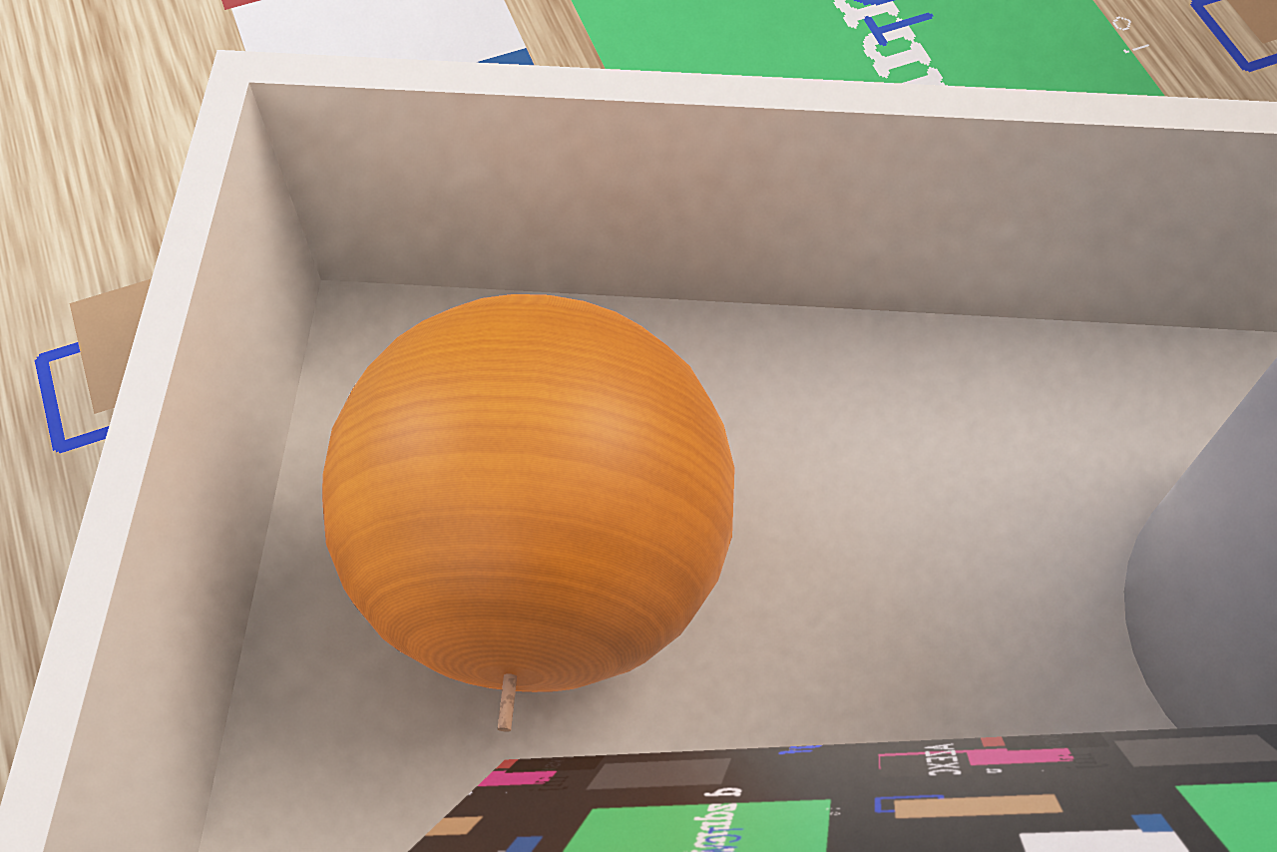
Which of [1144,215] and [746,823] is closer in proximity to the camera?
[746,823]

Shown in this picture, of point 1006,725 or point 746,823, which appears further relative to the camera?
point 1006,725

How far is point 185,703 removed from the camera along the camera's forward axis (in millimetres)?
263

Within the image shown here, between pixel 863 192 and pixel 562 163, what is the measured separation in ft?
0.22

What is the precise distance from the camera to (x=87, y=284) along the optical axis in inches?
13.61

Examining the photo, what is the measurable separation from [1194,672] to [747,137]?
14.3cm

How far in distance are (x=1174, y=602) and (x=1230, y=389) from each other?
79mm

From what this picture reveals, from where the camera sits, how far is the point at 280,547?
30.8 cm

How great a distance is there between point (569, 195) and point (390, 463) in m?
0.10

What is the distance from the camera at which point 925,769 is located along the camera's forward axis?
0.18 m

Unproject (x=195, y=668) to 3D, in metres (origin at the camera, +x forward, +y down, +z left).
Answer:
(0.267, 0.048, 0.088)

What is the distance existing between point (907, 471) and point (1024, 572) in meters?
0.04

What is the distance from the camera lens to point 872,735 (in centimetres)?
28.7

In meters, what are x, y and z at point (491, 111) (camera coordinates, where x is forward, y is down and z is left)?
(0.282, -0.066, 0.031)

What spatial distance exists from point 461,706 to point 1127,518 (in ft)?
0.52

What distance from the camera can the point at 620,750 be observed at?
28.5cm

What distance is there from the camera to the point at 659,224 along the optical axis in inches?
12.33

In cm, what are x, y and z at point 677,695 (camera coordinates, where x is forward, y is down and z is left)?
(29.1, 5.8, -0.9)

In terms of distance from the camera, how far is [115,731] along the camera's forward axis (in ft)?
0.76

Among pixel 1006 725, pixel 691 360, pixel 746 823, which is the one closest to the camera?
pixel 746 823

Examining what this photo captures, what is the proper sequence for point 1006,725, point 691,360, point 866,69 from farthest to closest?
point 866,69
point 691,360
point 1006,725

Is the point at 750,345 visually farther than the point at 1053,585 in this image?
Yes

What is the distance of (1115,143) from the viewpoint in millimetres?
278
